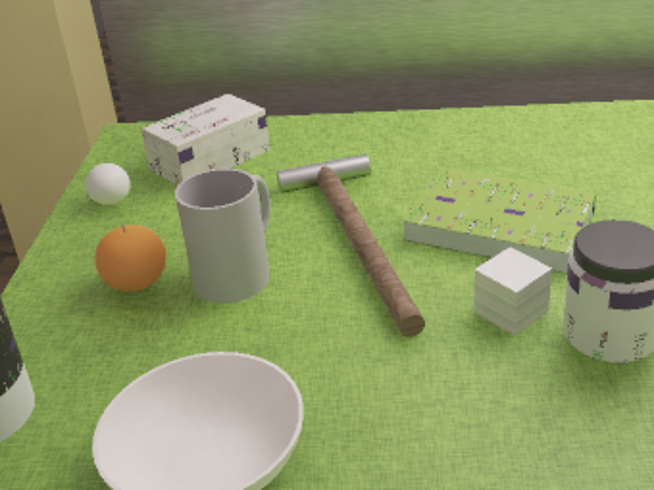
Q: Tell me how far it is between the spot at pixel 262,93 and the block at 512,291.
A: Roughly 67.6 cm in a straight line.
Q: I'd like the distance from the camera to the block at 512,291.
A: Its depth is about 73.5 cm.
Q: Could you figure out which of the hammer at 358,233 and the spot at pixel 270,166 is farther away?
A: I'd go with the spot at pixel 270,166.
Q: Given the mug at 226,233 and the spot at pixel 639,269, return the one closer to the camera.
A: Going with the spot at pixel 639,269.
